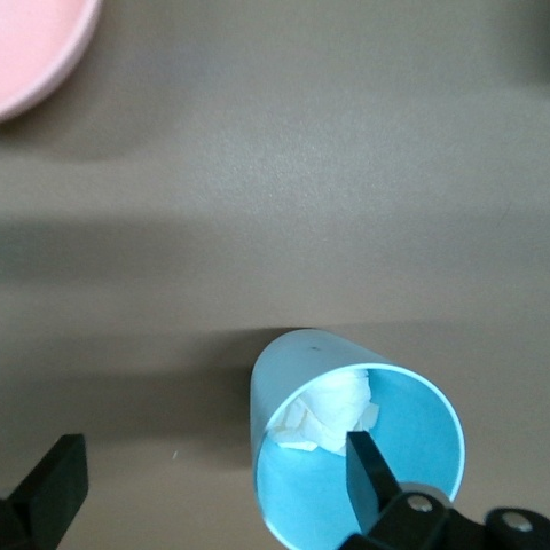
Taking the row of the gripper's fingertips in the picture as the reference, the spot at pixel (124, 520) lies below it.
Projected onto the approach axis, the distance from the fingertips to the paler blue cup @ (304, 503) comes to 0.014 m.
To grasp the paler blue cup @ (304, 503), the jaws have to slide right.
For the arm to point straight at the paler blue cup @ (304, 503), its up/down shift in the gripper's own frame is 0.036 m down.
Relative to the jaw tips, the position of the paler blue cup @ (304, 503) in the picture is lower.
